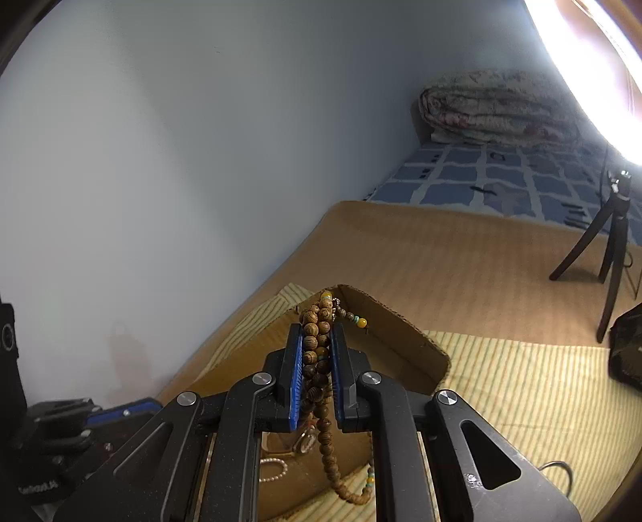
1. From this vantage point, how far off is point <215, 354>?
Looks like 338 millimetres.
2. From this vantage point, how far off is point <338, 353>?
Looks like 97 millimetres.
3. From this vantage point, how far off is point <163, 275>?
Looks like 323 millimetres.
